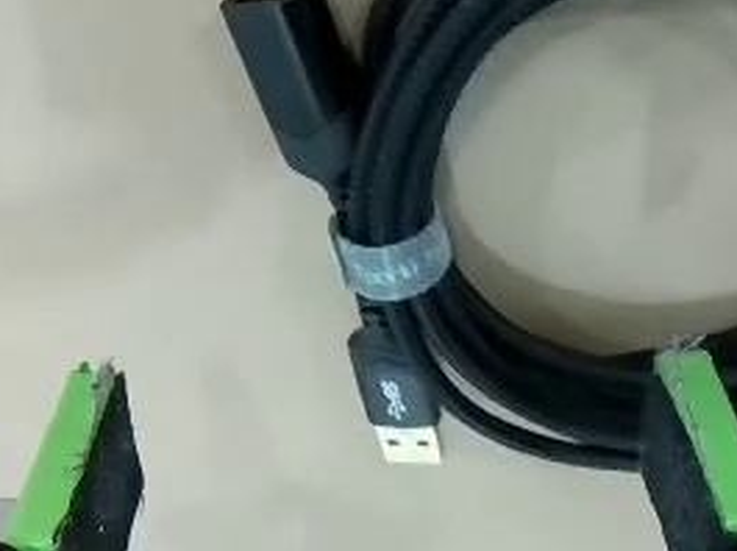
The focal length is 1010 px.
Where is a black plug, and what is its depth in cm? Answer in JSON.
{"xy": [298, 62], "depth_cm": 15.6}
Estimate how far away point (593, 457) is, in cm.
18.1
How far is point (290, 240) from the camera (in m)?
0.186
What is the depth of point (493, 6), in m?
0.145
